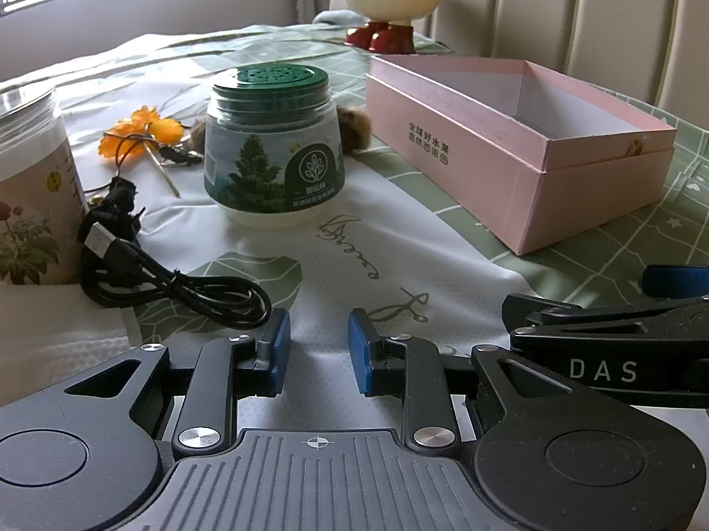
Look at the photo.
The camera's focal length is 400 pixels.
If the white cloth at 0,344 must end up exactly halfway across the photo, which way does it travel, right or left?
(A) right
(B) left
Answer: A
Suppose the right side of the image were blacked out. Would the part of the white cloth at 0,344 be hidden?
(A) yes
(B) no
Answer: B
